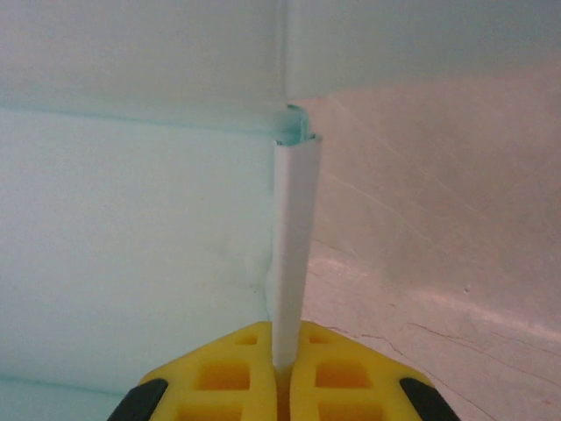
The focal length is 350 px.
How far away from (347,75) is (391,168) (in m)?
0.035

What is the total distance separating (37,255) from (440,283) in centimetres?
14.2

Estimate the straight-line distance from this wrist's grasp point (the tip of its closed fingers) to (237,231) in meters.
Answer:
0.035

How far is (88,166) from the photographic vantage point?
11.3 centimetres

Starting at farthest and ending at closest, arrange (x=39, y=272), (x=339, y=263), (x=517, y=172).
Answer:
1. (x=339, y=263)
2. (x=39, y=272)
3. (x=517, y=172)

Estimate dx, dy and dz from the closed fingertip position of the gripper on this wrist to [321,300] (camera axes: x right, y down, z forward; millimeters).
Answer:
(19, 6, 65)

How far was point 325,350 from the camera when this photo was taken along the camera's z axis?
0.074 meters

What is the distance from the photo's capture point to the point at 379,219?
5.01 inches

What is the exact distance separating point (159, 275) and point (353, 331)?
0.087 metres

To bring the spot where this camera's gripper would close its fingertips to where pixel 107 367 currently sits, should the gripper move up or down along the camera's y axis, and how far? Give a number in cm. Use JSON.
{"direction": "down", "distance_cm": 2.3}

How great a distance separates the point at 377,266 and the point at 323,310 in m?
0.039

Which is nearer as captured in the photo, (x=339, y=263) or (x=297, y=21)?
(x=297, y=21)

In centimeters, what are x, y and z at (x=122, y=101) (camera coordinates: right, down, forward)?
(-5.0, -3.6, 11.1)

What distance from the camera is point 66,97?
0.369 ft

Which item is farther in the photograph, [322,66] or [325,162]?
[325,162]

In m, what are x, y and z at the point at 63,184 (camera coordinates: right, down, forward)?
(-0.072, -0.009, 0.115)

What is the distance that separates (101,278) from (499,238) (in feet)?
0.425

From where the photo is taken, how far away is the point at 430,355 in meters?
0.130

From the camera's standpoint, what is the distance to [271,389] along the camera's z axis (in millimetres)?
61

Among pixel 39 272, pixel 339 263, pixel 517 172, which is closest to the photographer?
pixel 517 172

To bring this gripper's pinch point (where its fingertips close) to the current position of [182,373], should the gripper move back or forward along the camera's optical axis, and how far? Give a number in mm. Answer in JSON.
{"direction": "back", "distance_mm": 26}

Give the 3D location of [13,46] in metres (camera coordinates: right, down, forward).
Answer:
(-0.089, -0.056, 0.116)

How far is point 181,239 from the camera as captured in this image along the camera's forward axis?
0.363ft

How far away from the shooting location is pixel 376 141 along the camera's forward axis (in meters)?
0.120

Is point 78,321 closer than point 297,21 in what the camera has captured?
No

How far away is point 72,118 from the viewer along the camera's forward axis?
11.2cm

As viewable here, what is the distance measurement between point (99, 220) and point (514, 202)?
0.129 meters
